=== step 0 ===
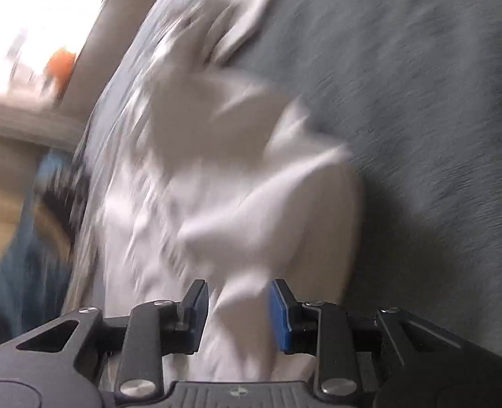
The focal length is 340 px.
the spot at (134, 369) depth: 0.062 meters
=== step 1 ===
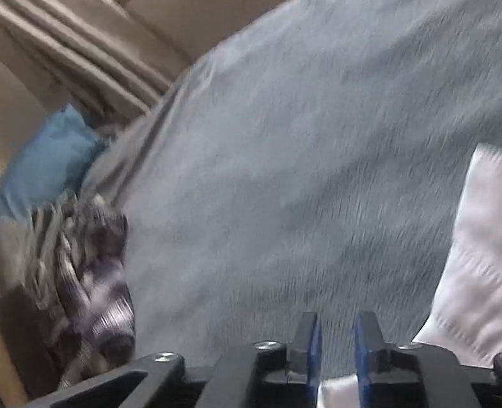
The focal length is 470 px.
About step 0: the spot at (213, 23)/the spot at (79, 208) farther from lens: The spot at (79, 208)
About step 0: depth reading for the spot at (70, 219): 0.791 meters
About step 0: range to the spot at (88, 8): 1.840 meters
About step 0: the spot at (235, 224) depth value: 0.197 meters
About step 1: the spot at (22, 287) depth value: 0.451 meters
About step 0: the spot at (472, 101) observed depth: 0.124 meters
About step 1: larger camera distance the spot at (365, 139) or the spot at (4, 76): The spot at (4, 76)
